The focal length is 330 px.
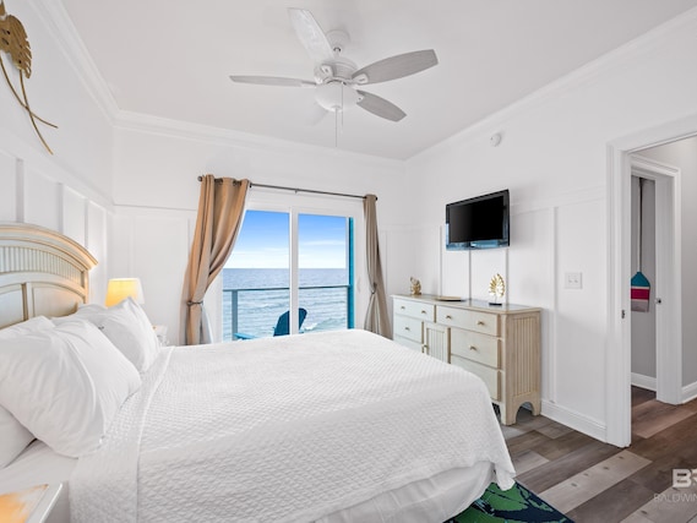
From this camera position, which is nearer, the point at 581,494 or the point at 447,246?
the point at 581,494

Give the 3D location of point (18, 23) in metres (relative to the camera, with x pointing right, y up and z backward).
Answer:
(-1.50, 1.09, -1.57)

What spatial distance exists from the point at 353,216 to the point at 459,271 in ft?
5.13

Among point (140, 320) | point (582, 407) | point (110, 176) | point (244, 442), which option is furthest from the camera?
point (110, 176)

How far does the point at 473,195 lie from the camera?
355cm

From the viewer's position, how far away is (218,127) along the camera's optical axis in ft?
11.7

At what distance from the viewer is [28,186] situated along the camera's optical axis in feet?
5.54

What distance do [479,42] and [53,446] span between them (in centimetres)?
290

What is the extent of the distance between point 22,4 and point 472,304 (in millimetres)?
3580

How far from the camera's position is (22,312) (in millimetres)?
1564

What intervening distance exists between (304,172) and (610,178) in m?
3.06

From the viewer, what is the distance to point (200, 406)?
141cm

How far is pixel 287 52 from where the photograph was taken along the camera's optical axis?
227 cm

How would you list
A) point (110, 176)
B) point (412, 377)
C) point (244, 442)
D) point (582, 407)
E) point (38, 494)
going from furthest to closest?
point (110, 176) > point (582, 407) > point (412, 377) > point (244, 442) > point (38, 494)

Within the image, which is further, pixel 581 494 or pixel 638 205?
pixel 638 205

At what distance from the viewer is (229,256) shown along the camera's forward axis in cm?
364

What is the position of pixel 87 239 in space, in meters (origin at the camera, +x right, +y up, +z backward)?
(-1.90, 0.16, -2.50)

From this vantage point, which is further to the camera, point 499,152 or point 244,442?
point 499,152

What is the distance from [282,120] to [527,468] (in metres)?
3.55

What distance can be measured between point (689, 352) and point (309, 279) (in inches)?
156

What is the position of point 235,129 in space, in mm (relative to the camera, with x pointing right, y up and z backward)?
(-1203, 1426, -3596)

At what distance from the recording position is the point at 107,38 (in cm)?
218

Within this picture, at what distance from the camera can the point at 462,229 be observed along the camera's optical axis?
3.48 m
